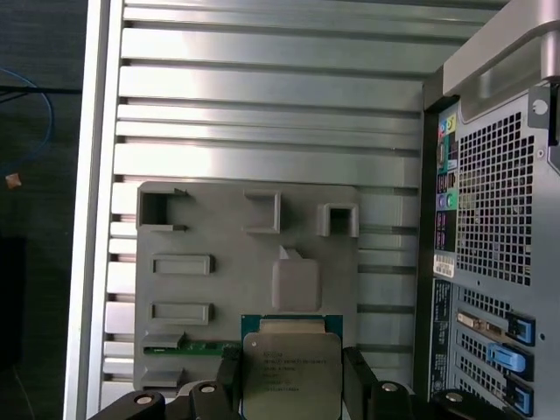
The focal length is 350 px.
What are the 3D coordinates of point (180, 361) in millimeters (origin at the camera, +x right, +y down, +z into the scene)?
(-98, 144, 336)

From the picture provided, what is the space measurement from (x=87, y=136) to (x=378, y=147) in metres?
0.295

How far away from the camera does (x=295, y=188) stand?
1.127 feet

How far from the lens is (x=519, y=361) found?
20.7 centimetres

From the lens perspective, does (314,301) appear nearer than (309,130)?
Yes

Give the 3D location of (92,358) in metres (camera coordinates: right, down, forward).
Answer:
(-0.188, 0.144, 0.343)

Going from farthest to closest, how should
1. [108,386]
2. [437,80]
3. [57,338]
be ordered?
[57,338]
[108,386]
[437,80]

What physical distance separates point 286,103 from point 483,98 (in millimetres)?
174

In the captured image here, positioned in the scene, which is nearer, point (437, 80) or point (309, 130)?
point (437, 80)

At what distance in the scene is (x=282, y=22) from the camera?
1.151ft

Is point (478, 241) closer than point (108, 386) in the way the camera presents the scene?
Yes

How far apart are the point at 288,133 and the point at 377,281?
174mm

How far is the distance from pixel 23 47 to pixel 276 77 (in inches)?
51.27

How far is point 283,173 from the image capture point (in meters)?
0.348

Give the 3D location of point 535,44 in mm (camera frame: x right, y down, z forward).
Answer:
(170, -113, 228)

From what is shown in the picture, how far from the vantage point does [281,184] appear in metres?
0.348

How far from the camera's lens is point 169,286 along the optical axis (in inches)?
13.29

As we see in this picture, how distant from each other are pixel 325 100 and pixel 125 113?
204 mm

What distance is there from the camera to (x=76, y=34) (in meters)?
1.190

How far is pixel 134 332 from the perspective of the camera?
0.342m

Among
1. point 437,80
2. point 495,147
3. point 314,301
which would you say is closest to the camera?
point 314,301

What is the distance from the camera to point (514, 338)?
211mm

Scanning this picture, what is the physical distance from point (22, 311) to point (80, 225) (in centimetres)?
111.5
